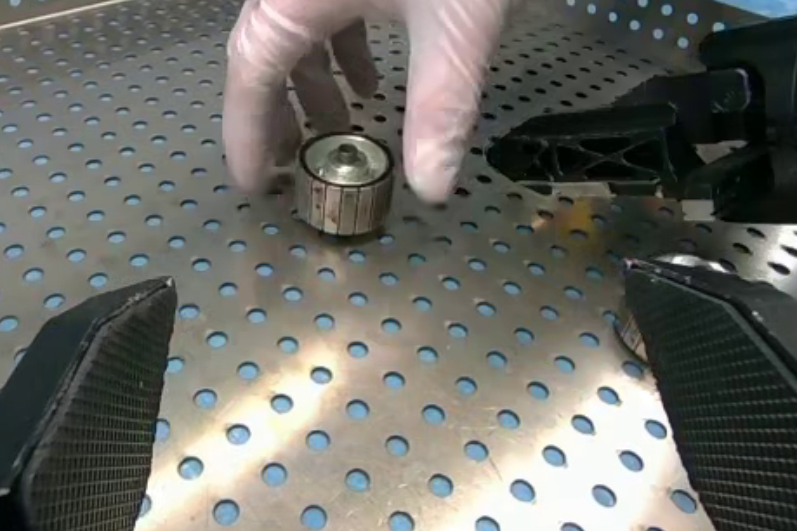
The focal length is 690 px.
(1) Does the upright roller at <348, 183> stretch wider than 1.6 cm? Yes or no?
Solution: Yes
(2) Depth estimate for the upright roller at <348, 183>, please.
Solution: Close to 23.2 cm.
